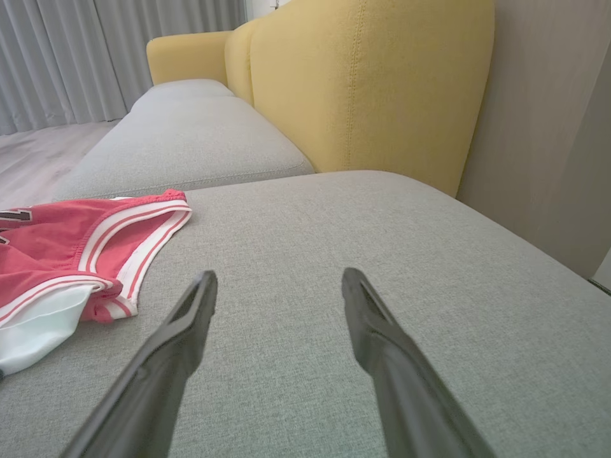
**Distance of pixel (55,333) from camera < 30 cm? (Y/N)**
Y

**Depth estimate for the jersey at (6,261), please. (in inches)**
9.3 in

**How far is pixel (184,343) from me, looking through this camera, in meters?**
0.079 m

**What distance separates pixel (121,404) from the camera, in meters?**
0.058 m

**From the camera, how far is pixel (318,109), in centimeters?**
71.2 cm

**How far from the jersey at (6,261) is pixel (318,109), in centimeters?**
62.2 cm

